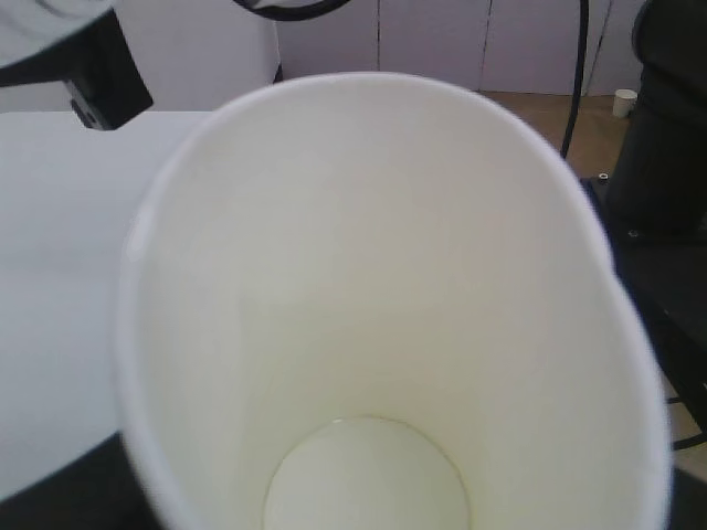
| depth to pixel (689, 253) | 16.3 in |
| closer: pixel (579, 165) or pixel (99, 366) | pixel (99, 366) |
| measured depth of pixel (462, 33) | 85.2 in |
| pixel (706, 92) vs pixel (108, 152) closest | pixel (706, 92) |
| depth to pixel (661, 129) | 15.3 in |
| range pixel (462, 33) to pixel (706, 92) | 78.0 in |
